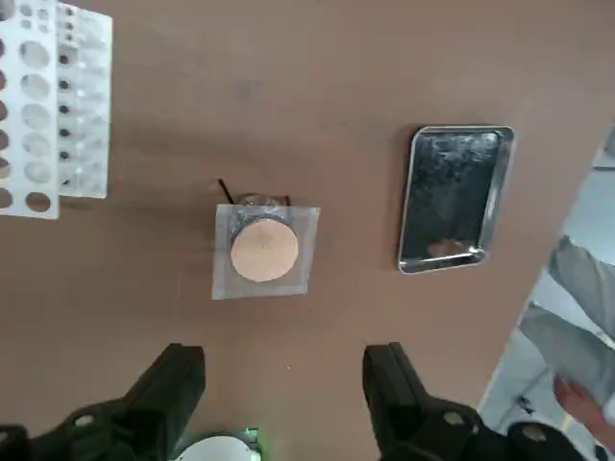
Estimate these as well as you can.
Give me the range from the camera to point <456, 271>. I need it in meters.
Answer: 0.746 meters
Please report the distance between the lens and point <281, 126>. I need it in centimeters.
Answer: 53.4 centimeters
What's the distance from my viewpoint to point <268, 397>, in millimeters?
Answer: 720 millimeters
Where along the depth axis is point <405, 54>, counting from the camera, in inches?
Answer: 21.7 inches
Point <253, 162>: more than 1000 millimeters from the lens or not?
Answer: no
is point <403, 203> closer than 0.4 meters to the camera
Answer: no
